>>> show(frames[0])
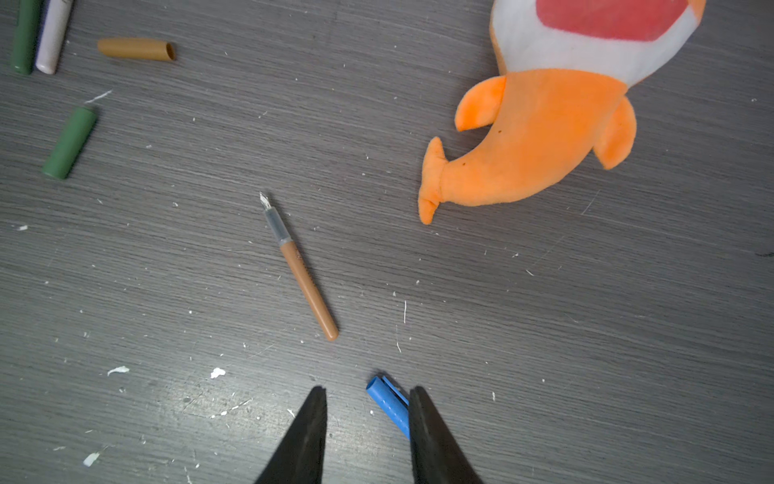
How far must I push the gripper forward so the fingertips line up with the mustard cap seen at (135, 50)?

214 millimeters

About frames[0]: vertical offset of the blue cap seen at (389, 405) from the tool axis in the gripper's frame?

down 104 millimeters

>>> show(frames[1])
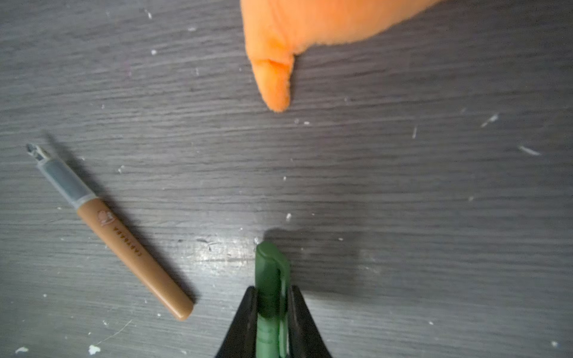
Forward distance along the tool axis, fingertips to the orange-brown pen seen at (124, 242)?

23 millimeters

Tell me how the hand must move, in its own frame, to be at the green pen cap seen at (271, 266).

left 0 millimeters, then up 16 millimeters, then forward 2 millimeters

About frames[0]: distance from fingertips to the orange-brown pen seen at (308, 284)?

129 millimeters

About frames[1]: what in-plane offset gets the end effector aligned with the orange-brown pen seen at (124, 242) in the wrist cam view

left 79 millimeters, then up 11 millimeters

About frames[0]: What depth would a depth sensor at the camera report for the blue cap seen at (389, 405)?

203 millimeters

